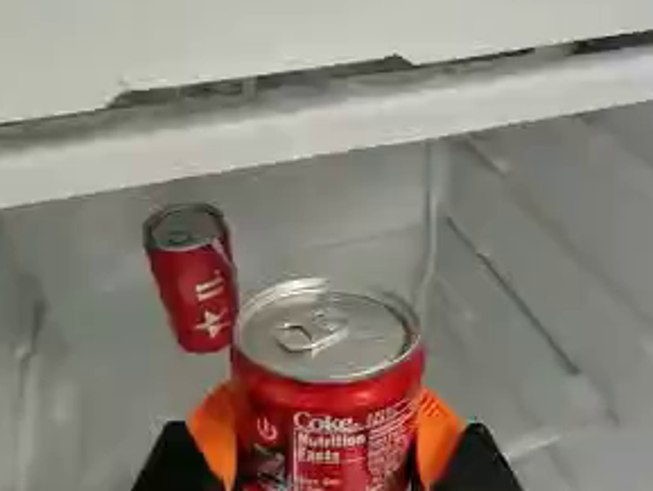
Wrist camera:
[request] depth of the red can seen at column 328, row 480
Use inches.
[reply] 5.7
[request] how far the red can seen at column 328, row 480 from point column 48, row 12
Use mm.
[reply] 134
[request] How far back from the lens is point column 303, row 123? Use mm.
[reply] 170
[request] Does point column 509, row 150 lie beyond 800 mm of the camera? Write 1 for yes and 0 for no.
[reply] 0
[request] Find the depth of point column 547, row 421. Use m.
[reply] 0.366
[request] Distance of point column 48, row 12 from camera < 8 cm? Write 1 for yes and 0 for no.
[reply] 0
